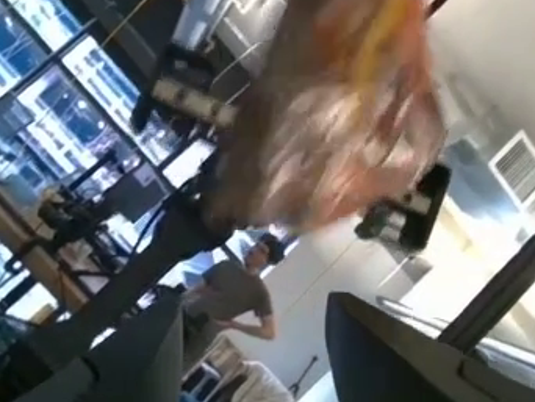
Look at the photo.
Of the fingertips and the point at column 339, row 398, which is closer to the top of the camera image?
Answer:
The fingertips are closer to the top edge than the point at column 339, row 398.
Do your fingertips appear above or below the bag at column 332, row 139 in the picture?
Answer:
In the picture, the fingertips are below the bag at column 332, row 139.
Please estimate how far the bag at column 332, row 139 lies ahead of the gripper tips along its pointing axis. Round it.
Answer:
Estimated 2 cm.
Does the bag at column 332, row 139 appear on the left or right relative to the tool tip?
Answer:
I'd say right.
